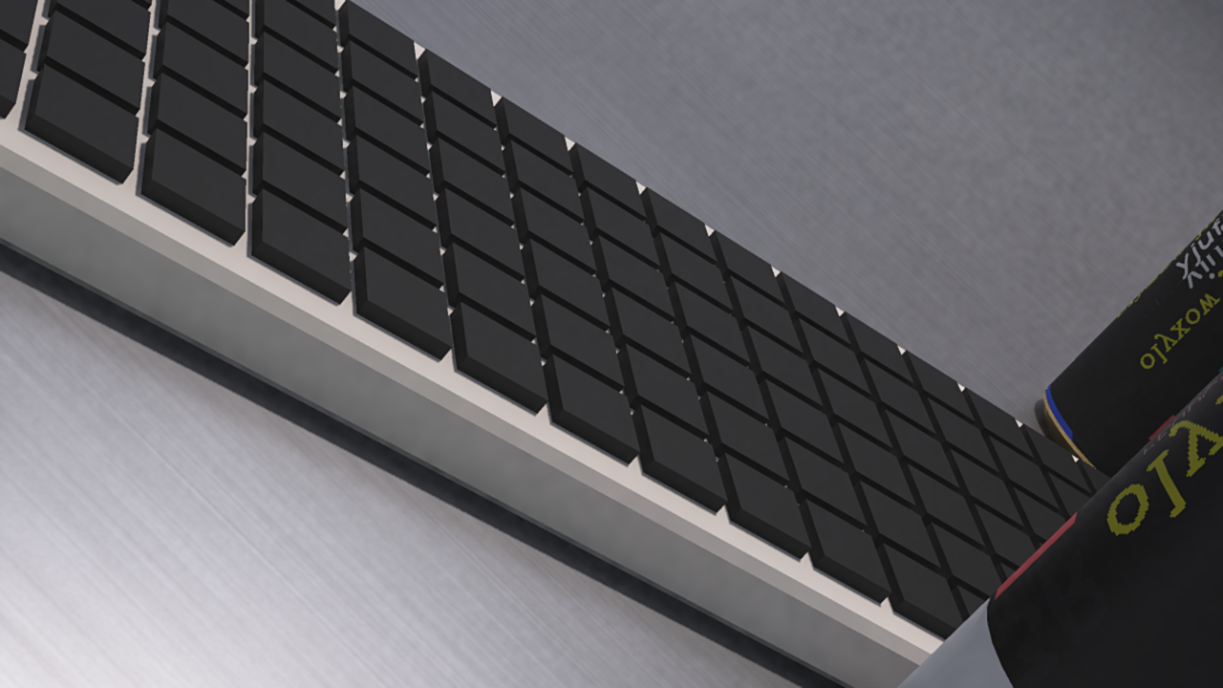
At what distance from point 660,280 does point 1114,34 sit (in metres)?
0.890

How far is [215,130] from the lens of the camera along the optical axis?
33.8 cm

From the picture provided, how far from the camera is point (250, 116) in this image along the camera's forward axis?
358 millimetres

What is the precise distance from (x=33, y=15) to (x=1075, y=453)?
0.323m

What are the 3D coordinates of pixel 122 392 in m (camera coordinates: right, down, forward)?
(-0.068, 0.007, 0.299)

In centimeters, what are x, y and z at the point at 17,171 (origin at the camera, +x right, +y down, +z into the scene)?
(-8.3, -2.4, 29.9)

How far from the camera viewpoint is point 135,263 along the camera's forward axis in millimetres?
309

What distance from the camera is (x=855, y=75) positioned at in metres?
0.736

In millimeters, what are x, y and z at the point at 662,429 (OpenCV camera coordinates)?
(9, 15, 365)

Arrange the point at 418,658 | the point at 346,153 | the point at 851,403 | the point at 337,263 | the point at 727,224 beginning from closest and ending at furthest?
the point at 418,658 < the point at 337,263 < the point at 346,153 < the point at 851,403 < the point at 727,224

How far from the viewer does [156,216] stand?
0.312 meters

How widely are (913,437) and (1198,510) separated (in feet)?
0.469

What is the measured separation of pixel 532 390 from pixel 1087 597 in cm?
9.2

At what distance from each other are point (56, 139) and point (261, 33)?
0.083m

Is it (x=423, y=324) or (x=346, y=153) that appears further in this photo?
(x=346, y=153)

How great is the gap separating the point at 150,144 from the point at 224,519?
0.065 m

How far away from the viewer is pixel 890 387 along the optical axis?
459 millimetres

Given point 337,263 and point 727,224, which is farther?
point 727,224

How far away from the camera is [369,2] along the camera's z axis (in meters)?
0.479

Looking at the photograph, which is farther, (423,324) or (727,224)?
(727,224)

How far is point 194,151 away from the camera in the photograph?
328 mm

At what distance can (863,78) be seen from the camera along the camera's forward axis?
29.13 inches

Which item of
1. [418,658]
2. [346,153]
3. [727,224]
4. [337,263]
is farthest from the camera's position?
[727,224]
